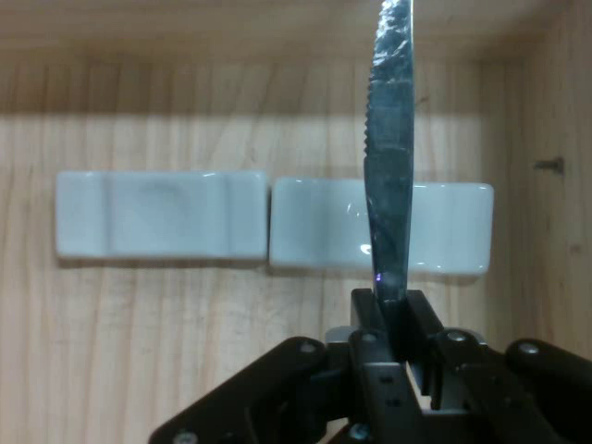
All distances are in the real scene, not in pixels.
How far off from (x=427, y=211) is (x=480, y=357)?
6.27 inches

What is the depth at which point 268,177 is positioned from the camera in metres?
0.307

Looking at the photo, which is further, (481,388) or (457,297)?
(457,297)

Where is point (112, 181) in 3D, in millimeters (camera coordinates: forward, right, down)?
(289, -95, -20)

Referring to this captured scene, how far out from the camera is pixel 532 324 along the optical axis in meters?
0.284

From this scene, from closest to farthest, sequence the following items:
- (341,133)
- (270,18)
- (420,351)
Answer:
1. (420,351)
2. (270,18)
3. (341,133)

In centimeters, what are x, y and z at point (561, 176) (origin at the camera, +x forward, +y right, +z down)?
(25.5, 12.0, -2.0)

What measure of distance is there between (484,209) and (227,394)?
20.2cm

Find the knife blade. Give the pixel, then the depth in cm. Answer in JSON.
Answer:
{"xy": [388, 177], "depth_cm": 17.0}

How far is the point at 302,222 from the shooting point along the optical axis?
28.5 centimetres

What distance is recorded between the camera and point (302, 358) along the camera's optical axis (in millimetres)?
129

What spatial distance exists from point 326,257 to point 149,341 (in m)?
0.104

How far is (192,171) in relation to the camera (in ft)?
0.950

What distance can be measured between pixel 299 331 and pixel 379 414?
194 mm

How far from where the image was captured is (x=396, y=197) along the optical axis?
0.560 feet

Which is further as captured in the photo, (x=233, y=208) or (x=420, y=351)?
(x=233, y=208)

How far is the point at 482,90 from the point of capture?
30.8 centimetres

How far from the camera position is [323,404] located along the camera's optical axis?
13.2 cm
